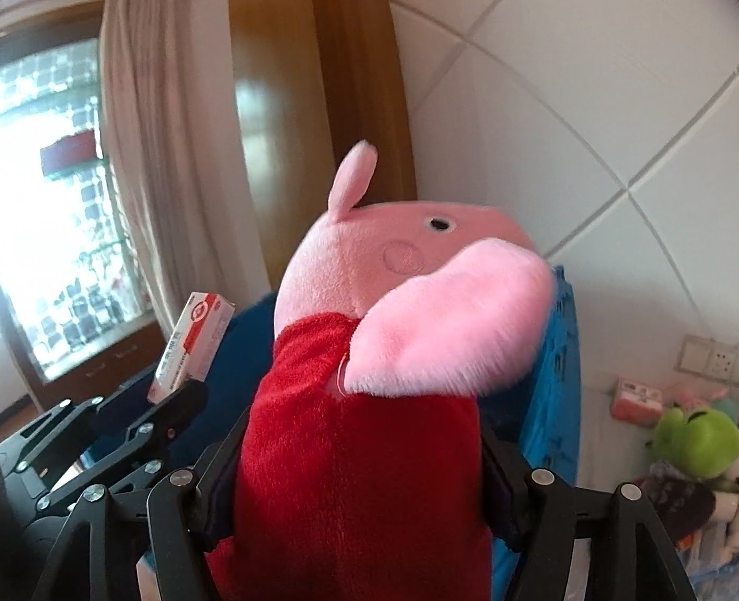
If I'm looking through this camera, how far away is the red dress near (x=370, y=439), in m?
roughly 0.076 m
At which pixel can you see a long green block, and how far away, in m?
not in the image
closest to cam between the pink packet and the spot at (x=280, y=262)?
the pink packet
